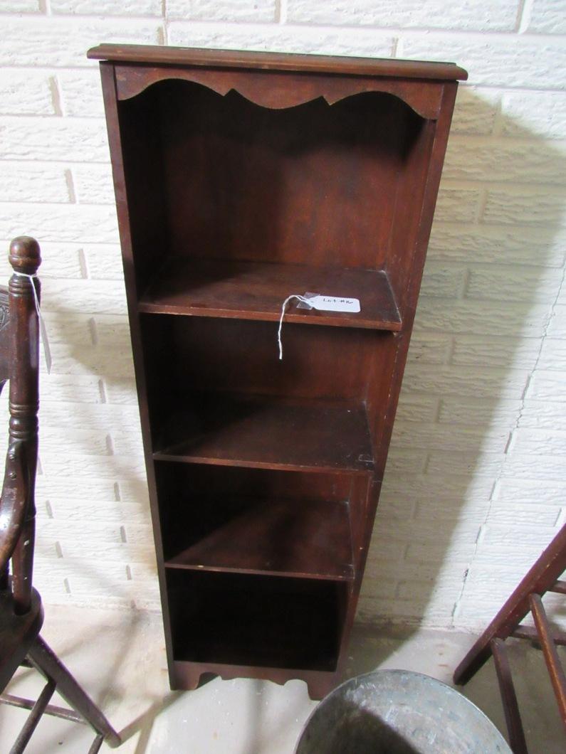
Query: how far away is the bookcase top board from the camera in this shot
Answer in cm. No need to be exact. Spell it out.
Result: eighty centimetres
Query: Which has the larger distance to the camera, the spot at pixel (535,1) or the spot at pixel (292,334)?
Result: the spot at pixel (292,334)
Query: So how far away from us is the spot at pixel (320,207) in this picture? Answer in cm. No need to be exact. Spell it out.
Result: one hundred seven centimetres
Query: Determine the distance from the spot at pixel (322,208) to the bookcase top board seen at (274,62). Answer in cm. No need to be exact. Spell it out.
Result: twenty-nine centimetres
